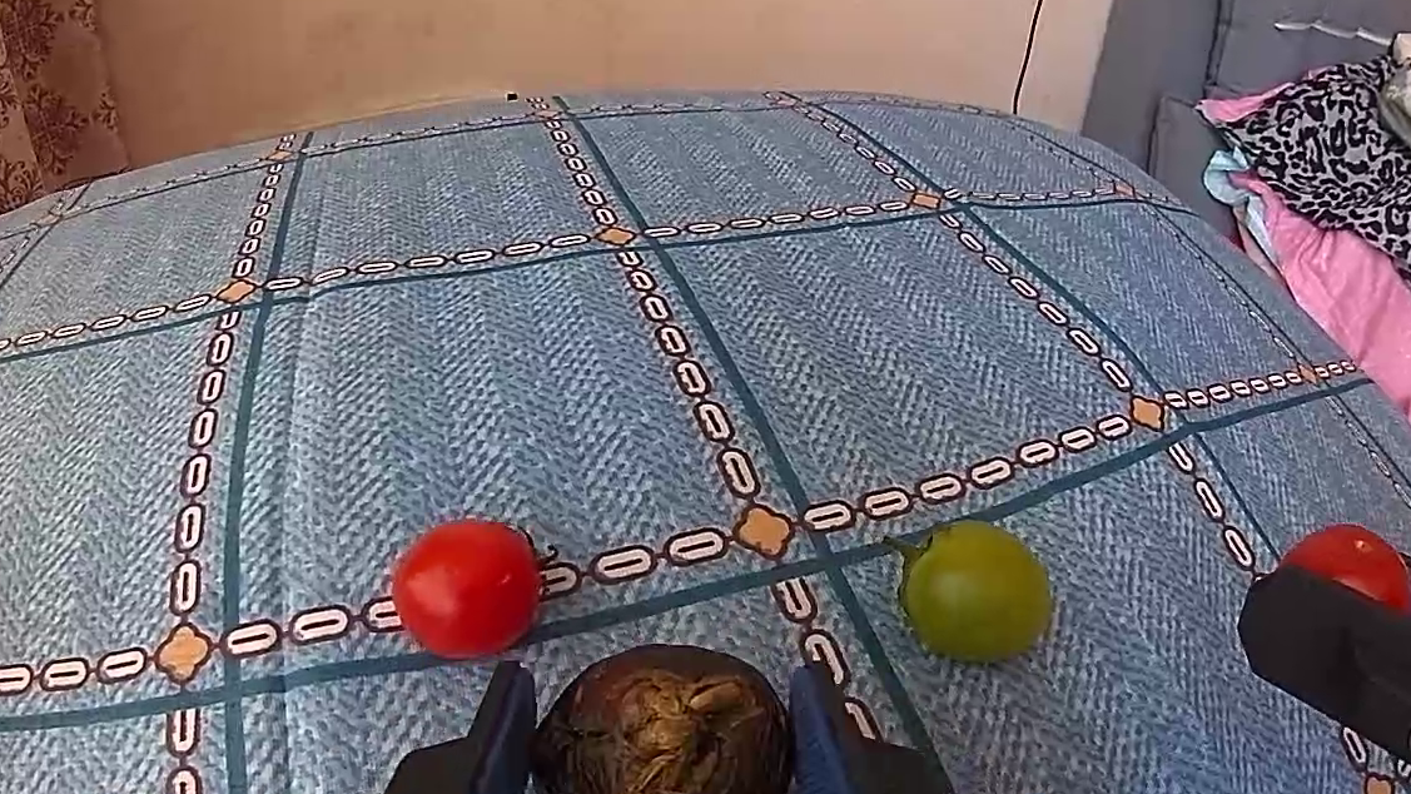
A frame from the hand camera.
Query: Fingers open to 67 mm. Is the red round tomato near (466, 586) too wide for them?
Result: no
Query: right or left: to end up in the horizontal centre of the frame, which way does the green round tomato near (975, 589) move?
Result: left
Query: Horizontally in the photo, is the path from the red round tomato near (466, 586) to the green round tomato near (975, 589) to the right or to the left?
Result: right
